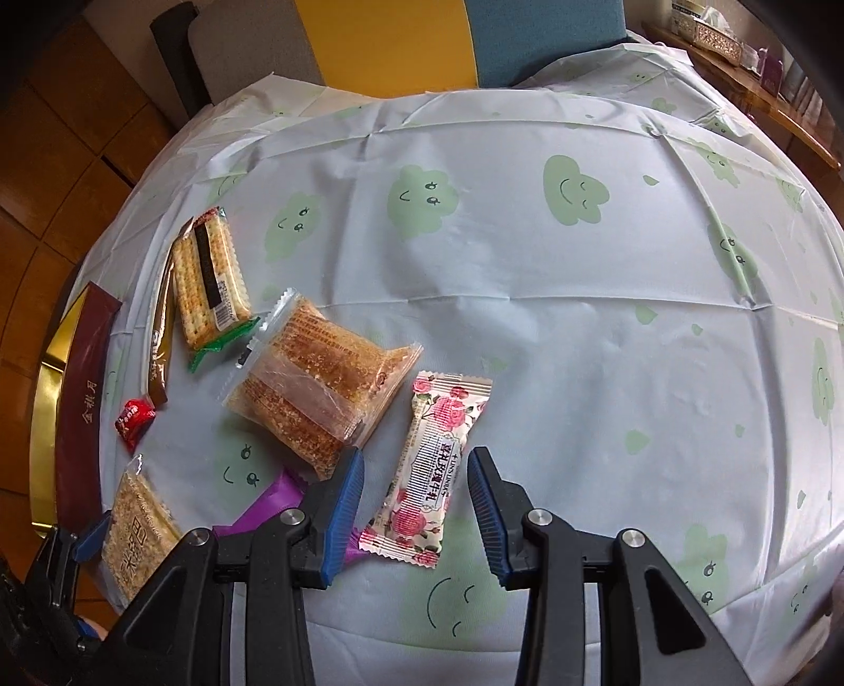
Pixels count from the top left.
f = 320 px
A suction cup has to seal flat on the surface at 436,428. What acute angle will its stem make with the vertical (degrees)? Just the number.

8

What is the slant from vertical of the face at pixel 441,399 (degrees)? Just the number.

62

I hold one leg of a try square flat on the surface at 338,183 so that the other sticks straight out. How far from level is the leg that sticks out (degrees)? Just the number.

90

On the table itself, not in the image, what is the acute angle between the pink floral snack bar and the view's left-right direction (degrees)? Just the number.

73

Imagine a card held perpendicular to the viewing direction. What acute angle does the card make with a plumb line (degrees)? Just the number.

65

